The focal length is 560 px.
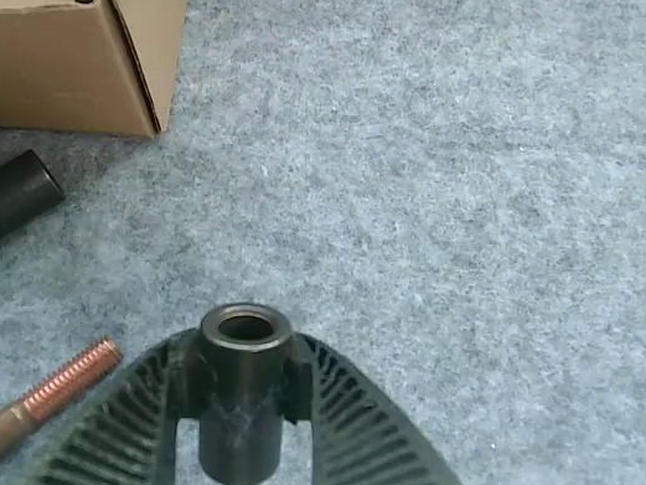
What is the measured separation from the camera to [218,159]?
7.16 inches

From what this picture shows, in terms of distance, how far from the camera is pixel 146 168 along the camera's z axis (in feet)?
0.59

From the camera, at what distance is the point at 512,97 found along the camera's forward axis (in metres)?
0.20

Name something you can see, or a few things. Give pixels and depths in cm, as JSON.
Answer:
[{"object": "black sleeve", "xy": [239, 437], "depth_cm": 10.9}]

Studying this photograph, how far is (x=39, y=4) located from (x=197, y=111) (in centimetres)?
7.0

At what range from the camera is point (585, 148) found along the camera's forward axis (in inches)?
7.62

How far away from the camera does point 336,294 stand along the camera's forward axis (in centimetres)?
16.9

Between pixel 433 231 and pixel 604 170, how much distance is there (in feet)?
0.20

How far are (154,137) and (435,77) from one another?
99 mm

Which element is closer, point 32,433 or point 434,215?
point 32,433

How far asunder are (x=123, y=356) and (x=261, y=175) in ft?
0.23

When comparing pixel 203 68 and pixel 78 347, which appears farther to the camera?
pixel 203 68

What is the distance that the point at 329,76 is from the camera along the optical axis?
0.20 m

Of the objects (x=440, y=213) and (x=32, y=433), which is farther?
(x=440, y=213)

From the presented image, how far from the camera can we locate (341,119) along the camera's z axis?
19.1cm

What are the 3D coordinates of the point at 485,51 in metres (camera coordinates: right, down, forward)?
(0.058, -0.068, 0.206)

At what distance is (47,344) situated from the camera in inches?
6.17

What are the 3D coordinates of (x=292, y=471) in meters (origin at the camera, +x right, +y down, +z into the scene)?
(-0.008, 0.061, 0.151)
